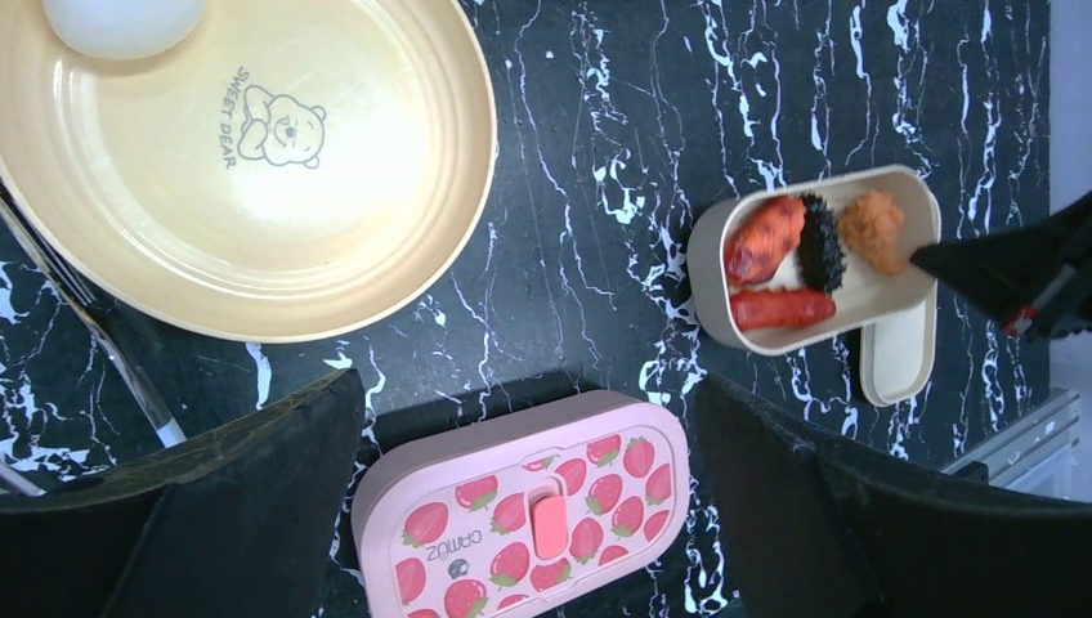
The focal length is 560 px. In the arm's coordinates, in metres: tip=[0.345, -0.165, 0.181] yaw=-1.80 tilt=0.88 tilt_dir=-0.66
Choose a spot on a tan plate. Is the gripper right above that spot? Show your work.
Tan plate: pixel (247, 173)
Where the gripper would land: (391, 319)
Error right in the image: about -0.065 m
Error up in the image: about 0.071 m
Image right, in the arm's axes = (cos(yaw), sin(yaw)) = (cos(-1.80), sin(-1.80)) = (-0.227, -0.974)
Image up, in the arm's axes = (-sin(yaw), cos(yaw)) = (0.974, -0.227)
Move = error right * image right + error up * image up = -0.065 * (-0.227, -0.974) + 0.071 * (0.974, -0.227) = (0.084, 0.047) m
Goal = tip + move = (0.345, -0.165) + (0.084, 0.047) = (0.429, -0.118) m
Distance to move = sqrt(0.084^2 + 0.047^2) = 0.096 m
Lined up (within 0.02 m)? 0.096 >= 0.02, so no
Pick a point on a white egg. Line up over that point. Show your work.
White egg: pixel (111, 28)
Where the gripper would land: (391, 319)
Error right in the image: about -0.112 m
Error up in the image: about 0.123 m
Image right, in the arm's axes = (cos(yaw), sin(yaw)) = (cos(-1.80), sin(-1.80)) = (-0.227, -0.974)
Image up, in the arm's axes = (-sin(yaw), cos(yaw)) = (0.974, -0.227)
Move = error right * image right + error up * image up = -0.112 * (-0.227, -0.974) + 0.123 * (0.974, -0.227) = (0.145, 0.081) m
Goal = tip + move = (0.345, -0.165) + (0.145, 0.081) = (0.490, -0.084) m
Distance to move = sqrt(0.145^2 + 0.081^2) = 0.166 m
Lined up to begin with (within 0.02 m)? 0.166 >= 0.02, so no
